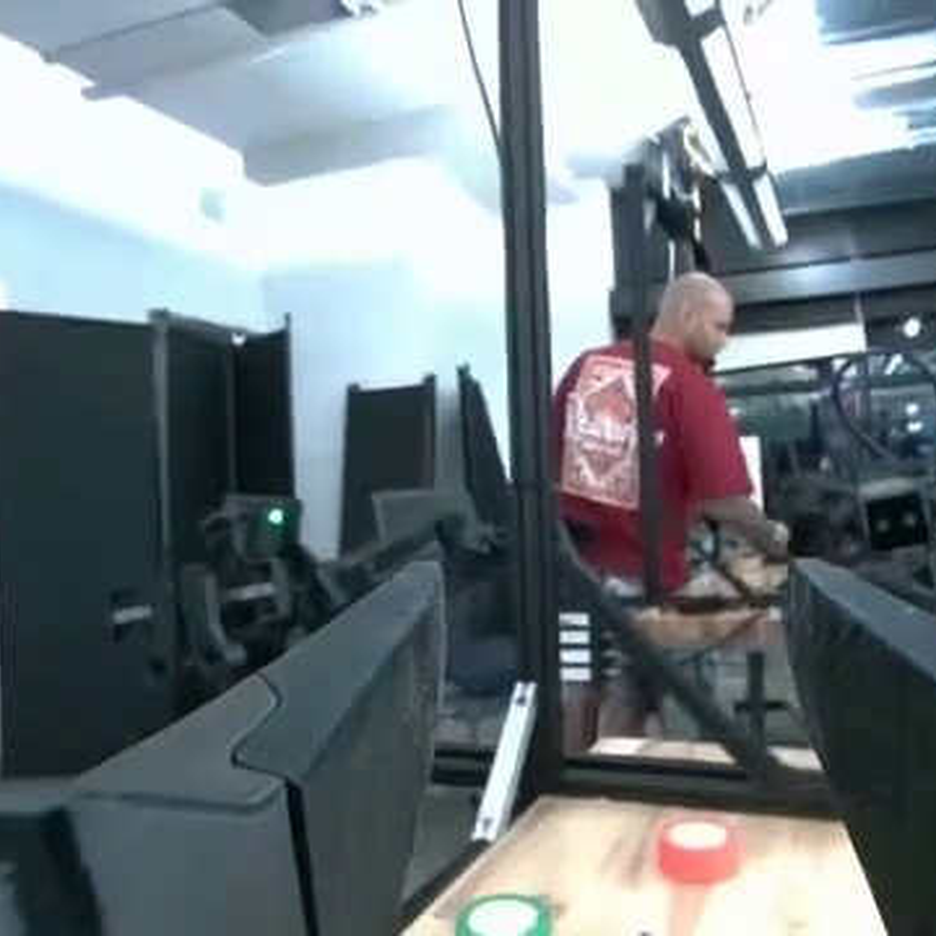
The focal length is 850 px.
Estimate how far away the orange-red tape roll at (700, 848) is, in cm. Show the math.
Real span ~ 6.2 cm
Edges: (656, 851), (739, 851)
Span in pixels = 739 - 656 = 83 px
Distance from the camera = focal length * real span / span in pixels = 850 * 6.2 / 83 = 63.5 cm
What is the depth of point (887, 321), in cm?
456.9
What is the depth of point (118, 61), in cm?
360.9
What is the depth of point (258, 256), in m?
4.32
